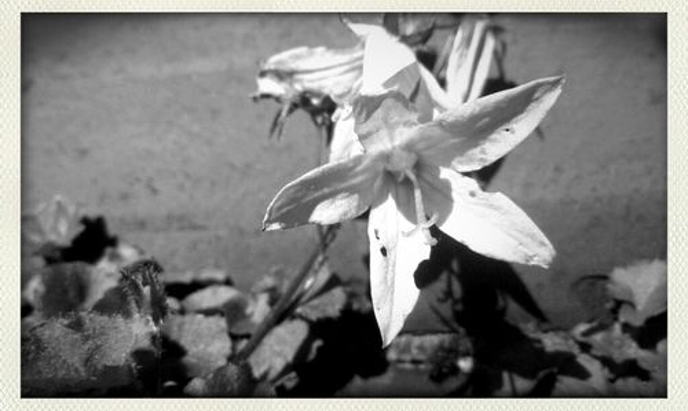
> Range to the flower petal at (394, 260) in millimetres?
~172 millimetres
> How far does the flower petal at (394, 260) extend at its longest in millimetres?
~35 millimetres
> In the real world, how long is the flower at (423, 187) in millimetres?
~70 millimetres
